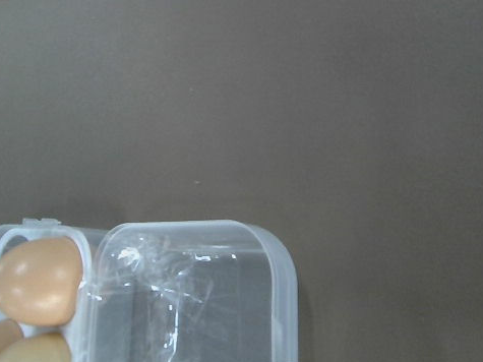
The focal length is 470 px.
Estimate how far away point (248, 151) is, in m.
0.224
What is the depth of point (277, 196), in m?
0.210
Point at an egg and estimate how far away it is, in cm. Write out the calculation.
Pixel: (35, 281)
Opposite edges: (35, 240), (35, 324)
Span in the image = 324 - 240 = 84 px
Physical span ≈ 3.9 cm
Distance from the camera = focal length × physical span / span in the image = 470 × 3.9 / 84 = 21.8 cm
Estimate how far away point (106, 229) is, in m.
0.274
